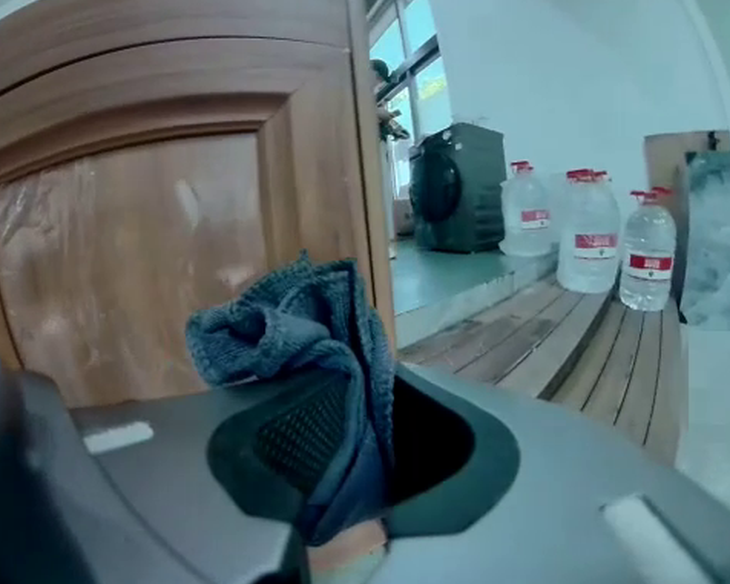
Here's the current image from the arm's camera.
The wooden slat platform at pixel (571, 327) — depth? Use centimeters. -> I'd say 56.3 centimeters.
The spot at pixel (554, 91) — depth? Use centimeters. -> I'd say 105.5 centimeters.
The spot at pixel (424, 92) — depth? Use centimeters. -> I'd say 247.6 centimeters.
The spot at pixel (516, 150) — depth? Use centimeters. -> I'd say 156.9 centimeters.
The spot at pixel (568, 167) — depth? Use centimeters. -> I'd say 124.8 centimeters.
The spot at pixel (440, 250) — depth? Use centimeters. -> I'd say 161.3 centimeters.
